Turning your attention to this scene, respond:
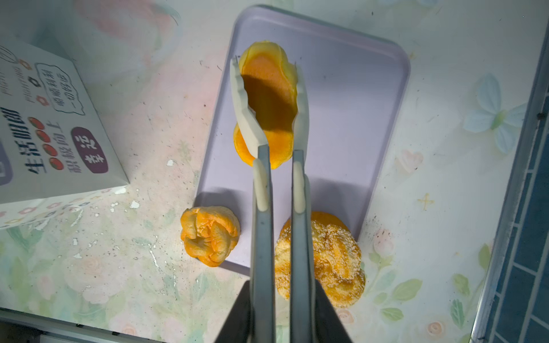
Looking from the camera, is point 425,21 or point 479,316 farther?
point 479,316

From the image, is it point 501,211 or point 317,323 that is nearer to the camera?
point 317,323

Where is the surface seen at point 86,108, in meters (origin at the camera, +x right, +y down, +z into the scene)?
(-0.310, -0.107, 0.311)

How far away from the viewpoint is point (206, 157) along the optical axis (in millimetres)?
317

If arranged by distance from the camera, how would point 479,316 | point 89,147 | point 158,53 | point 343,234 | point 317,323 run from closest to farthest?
point 317,323 → point 343,234 → point 89,147 → point 158,53 → point 479,316

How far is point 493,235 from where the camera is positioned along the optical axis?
0.310 metres

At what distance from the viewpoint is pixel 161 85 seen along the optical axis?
0.316m

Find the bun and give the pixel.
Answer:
[268, 97]

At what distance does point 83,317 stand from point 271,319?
19.78 inches

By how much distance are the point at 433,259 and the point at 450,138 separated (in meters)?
0.184

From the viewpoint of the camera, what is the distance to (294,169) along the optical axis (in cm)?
9.4

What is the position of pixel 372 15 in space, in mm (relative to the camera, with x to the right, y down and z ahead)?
(141, -234, 293)

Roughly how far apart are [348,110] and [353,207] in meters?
0.144

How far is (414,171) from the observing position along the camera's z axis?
0.308 meters

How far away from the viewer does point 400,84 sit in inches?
11.68

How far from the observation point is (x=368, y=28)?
0.966 ft

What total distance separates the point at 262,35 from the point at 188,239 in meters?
0.311

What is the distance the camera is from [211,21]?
0.997 ft
